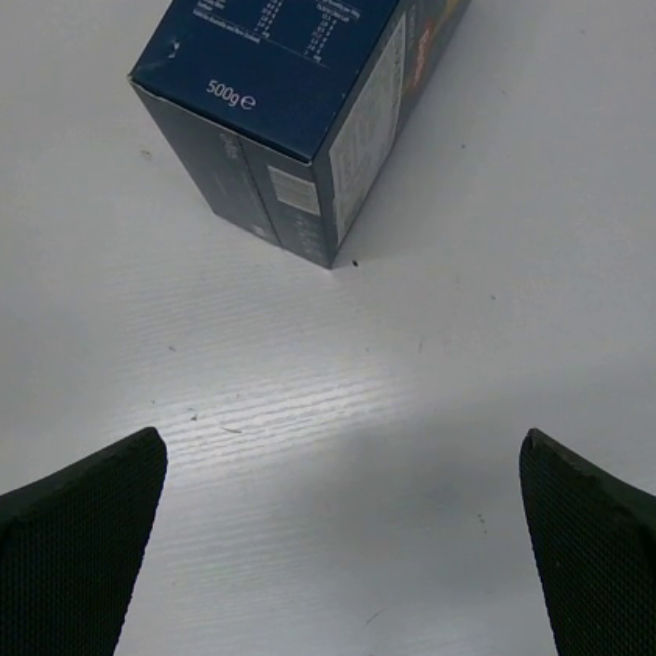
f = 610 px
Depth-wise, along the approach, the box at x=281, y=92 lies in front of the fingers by 5.3 in.
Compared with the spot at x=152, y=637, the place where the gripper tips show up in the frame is higher.
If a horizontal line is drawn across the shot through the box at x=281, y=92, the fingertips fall below it.
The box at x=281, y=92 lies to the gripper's left.
